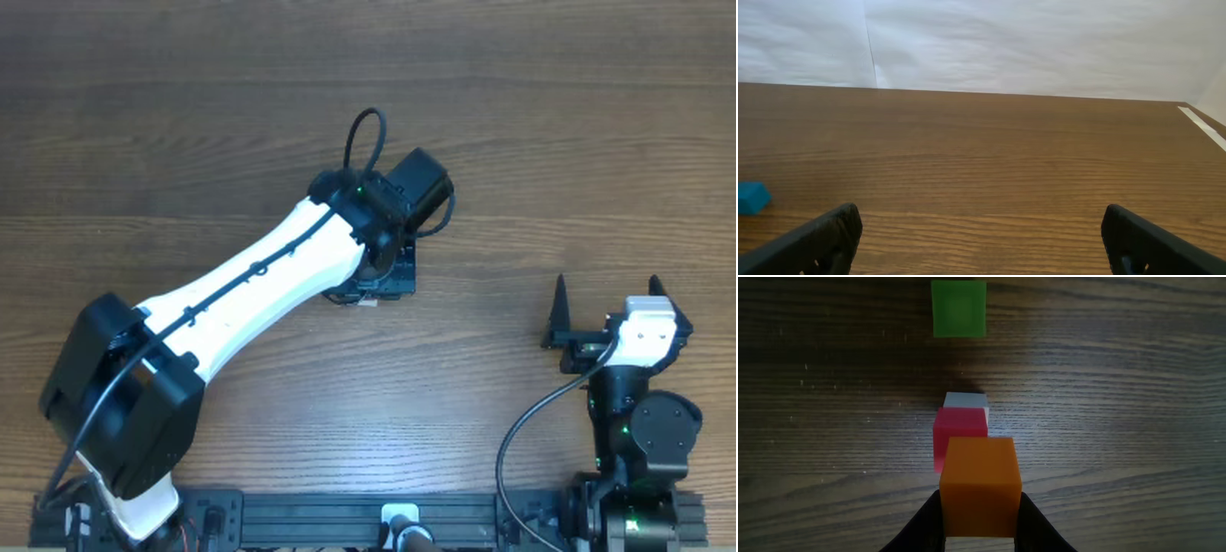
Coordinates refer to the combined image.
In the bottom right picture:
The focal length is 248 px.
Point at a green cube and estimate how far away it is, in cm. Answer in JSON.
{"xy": [959, 308], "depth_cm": 11.8}
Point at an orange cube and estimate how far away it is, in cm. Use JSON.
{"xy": [980, 480], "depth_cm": 8.0}
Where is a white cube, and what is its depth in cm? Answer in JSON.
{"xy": [966, 400], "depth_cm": 15.0}
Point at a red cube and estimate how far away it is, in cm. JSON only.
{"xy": [960, 428], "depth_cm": 11.3}
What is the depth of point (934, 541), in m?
0.08
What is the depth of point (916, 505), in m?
0.19
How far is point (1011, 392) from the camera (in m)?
0.16
